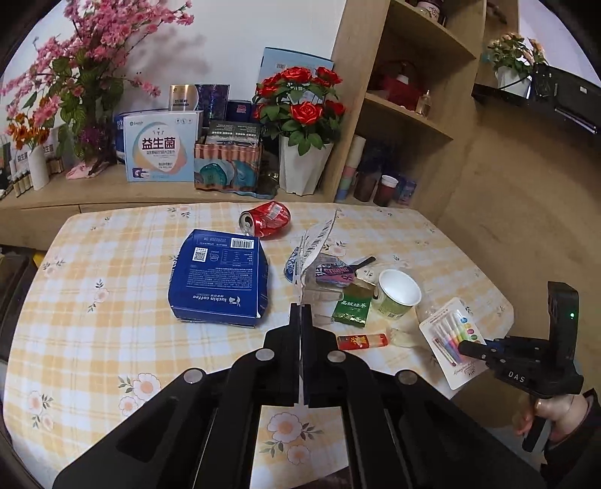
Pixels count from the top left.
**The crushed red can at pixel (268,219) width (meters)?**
Just about 0.110 m.

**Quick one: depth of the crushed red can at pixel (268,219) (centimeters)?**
That's 48.0 cm.

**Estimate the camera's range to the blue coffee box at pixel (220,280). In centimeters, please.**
Somewhere near 31.6 cm.

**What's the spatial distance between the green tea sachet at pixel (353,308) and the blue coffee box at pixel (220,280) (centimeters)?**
It's about 21.3 cm.

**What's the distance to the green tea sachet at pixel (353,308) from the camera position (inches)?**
The depth is 14.3 in.

